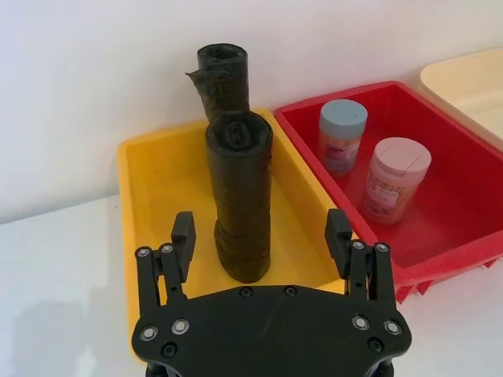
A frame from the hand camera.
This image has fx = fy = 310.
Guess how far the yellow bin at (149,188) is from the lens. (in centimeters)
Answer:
about 38.6 cm
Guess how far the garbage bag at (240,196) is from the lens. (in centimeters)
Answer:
about 20.3 cm
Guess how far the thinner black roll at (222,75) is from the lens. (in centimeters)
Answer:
about 26.3 cm
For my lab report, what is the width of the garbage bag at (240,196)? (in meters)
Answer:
about 0.039 m
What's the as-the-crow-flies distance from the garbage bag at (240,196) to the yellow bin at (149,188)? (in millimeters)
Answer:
about 218 mm
